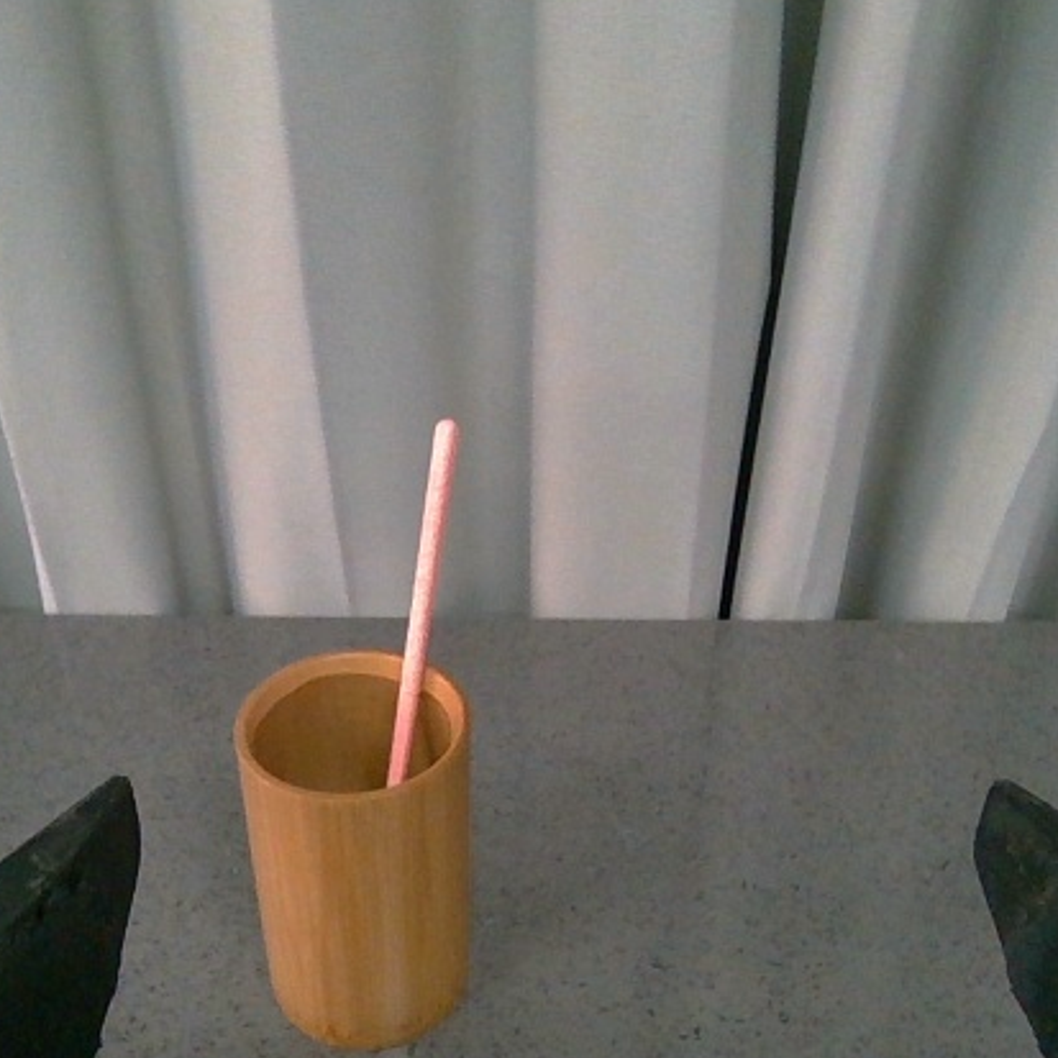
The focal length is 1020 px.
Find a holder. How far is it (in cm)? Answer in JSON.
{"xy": [354, 854], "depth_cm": 32.9}
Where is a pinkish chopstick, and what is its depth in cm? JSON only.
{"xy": [426, 590], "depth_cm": 36.8}
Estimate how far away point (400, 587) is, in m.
0.66
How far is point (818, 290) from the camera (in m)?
0.54
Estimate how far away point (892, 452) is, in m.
0.63
